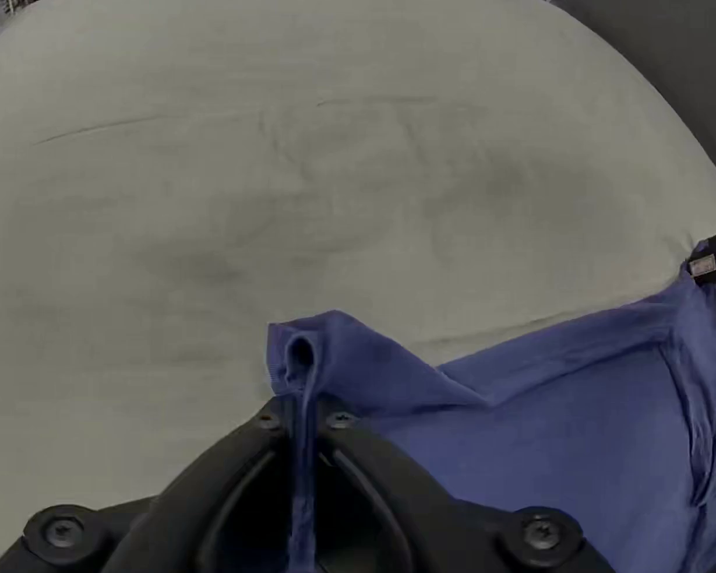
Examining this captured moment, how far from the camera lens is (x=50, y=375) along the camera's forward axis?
0.442ft

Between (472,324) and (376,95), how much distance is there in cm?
22.9

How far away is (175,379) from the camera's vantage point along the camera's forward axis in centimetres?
15.6

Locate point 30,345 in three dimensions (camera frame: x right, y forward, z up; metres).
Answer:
(-0.202, 0.137, -0.045)

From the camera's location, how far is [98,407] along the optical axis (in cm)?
13.8

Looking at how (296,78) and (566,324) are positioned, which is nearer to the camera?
(566,324)

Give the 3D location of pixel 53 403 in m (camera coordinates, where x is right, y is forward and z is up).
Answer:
(-0.171, 0.130, -0.075)

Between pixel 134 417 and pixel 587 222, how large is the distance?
38.0 centimetres

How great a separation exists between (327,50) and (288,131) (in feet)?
0.539

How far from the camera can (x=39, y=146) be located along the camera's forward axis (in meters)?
0.196

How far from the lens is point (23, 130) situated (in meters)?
0.201

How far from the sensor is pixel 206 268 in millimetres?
185

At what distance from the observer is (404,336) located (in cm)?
19.1

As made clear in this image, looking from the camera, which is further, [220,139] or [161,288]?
[220,139]

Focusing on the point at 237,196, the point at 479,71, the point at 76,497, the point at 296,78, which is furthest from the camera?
the point at 479,71

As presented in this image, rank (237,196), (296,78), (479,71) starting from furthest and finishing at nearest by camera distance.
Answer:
1. (479,71)
2. (296,78)
3. (237,196)

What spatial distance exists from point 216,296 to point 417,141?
0.205 meters

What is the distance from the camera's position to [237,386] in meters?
0.162

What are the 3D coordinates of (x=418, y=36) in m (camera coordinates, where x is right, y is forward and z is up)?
(0.101, 0.375, 0.343)

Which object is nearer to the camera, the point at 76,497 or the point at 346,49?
the point at 76,497

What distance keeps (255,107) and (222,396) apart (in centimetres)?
23.7

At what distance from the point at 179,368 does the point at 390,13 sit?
1.824ft

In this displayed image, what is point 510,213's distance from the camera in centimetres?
25.0
